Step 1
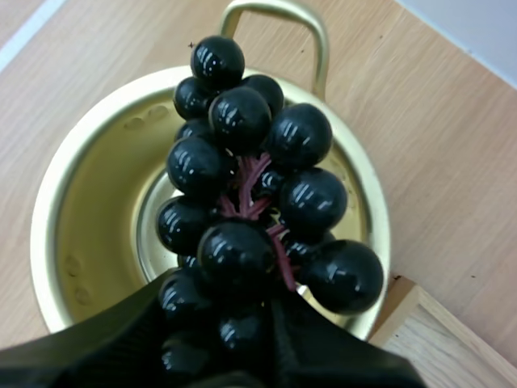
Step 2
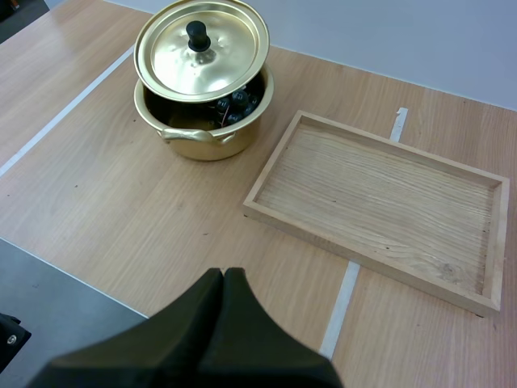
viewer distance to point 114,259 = 0.34 meters.
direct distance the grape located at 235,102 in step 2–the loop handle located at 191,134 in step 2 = 0.07 meters.
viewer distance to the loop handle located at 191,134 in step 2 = 0.32 meters.
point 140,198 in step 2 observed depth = 0.38 meters.
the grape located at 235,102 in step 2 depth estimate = 0.36 meters.
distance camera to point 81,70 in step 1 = 0.23 meters.
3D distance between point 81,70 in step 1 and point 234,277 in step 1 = 0.22 meters.
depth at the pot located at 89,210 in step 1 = 0.17 meters.
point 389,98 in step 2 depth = 0.46 meters.
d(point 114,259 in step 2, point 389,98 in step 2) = 0.42 meters.
